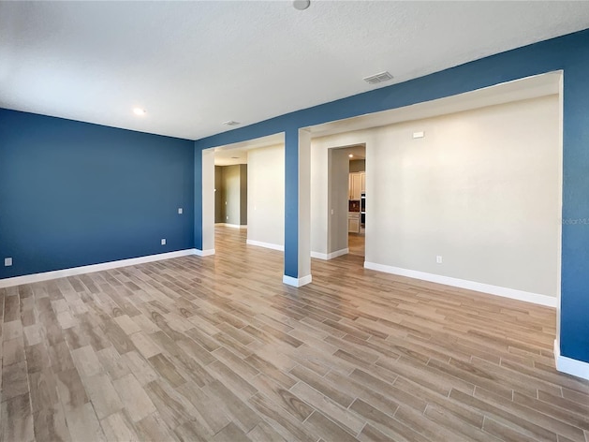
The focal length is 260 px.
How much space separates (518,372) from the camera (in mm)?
2125

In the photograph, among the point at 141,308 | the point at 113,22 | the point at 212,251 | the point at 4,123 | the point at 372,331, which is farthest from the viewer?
the point at 212,251

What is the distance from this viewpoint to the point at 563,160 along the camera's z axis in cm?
214

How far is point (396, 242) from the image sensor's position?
15.9ft

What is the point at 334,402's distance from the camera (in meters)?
1.80

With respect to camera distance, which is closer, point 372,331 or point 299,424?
point 299,424

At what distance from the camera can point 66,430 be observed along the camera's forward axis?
157 cm

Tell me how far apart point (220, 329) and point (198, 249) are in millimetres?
3951

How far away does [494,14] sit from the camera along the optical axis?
191 cm

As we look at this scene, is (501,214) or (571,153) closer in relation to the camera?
(571,153)

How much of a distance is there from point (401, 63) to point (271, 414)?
322cm

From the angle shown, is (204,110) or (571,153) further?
(204,110)

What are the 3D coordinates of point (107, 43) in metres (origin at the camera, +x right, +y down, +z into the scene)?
(-1.63, -1.54, 2.25)

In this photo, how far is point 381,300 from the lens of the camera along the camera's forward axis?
3.62 metres

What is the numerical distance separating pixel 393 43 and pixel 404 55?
27 centimetres

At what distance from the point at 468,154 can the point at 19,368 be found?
574cm

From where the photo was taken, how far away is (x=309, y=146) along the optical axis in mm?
4298

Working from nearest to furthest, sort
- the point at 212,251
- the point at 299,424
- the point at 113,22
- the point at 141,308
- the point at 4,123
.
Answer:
the point at 299,424 < the point at 113,22 < the point at 141,308 < the point at 4,123 < the point at 212,251

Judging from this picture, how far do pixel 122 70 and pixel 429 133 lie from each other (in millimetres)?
4393

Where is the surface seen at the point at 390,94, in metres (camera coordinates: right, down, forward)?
(1.14, -1.52, 3.11)

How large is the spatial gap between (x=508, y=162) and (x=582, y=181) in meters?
1.86

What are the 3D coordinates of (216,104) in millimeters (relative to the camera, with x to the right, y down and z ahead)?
(-1130, -1693, 3769)

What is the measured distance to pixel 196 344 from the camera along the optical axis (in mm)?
2511
